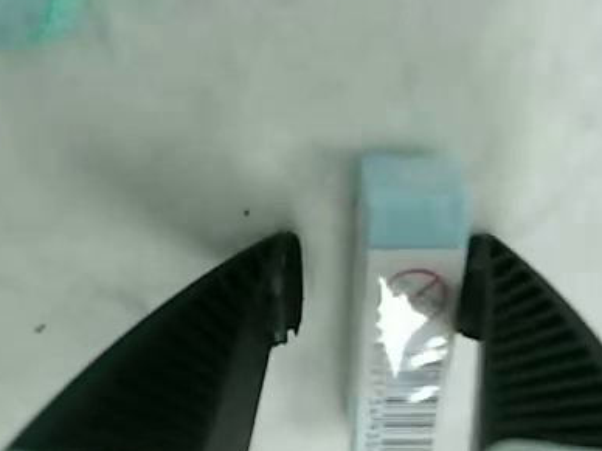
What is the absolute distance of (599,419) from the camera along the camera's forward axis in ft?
0.296

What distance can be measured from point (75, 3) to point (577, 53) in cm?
8.9

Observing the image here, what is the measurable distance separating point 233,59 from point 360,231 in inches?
1.60

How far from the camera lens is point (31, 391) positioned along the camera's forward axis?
0.532 ft

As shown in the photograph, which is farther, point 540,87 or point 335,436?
point 335,436

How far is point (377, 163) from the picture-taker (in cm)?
13.0

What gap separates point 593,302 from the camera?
0.149 metres

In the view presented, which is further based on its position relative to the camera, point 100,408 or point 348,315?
point 348,315

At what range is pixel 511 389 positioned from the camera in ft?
0.315

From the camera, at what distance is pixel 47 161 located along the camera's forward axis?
5.32 inches

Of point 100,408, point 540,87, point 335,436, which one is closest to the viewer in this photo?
point 100,408

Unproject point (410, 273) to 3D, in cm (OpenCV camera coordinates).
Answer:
(2.0, 0.9, 12.8)

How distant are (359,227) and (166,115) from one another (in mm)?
42

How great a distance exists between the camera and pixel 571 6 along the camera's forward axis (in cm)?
11.9

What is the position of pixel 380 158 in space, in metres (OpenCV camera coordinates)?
(0.015, -0.013, 0.131)

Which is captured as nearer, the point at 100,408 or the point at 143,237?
the point at 100,408

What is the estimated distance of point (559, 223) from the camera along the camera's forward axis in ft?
0.461

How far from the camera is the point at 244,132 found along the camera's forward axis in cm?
13.2

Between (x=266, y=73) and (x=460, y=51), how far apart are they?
36mm

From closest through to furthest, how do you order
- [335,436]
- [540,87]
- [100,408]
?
1. [100,408]
2. [540,87]
3. [335,436]

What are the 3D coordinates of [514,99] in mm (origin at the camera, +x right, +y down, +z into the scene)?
(40, -24, 128)

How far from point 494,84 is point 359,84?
0.083 ft

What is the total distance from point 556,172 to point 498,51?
2.8 centimetres
